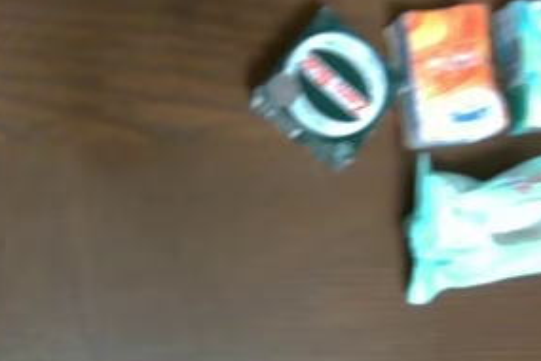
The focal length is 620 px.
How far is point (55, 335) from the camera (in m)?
0.33
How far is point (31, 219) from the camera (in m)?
0.32
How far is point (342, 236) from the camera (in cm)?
35.5
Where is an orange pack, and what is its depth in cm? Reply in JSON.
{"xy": [452, 105], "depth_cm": 33.4}
